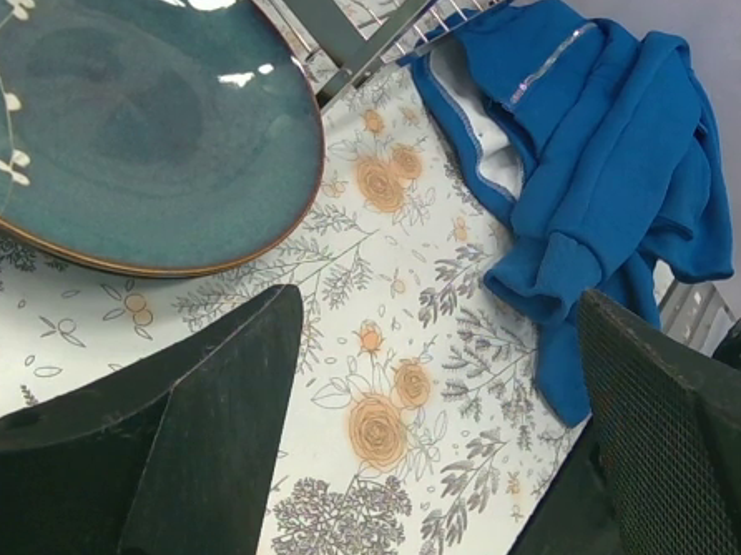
With 10 centimetres more along my pointing direction, would I still be short of the teal plate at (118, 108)? -> Yes
Is the teal plate leftwards compared to the claw? -> Yes
